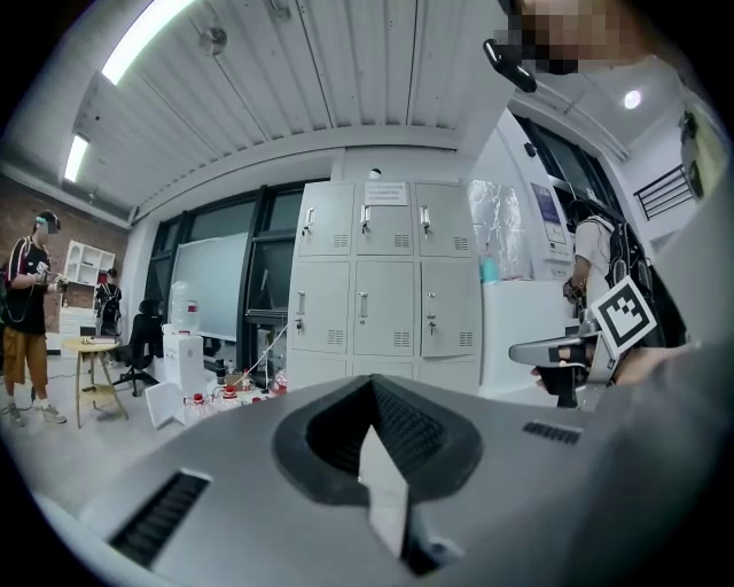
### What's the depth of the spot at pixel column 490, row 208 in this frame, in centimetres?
83.4 cm

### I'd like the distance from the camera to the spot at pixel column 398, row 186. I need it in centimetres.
83.1 cm

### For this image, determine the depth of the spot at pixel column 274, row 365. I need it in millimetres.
1708 mm

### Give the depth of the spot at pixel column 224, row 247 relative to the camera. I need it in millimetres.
1751 mm

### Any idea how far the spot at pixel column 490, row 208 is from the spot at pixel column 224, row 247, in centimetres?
266.9 cm

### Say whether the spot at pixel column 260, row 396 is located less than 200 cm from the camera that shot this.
Yes

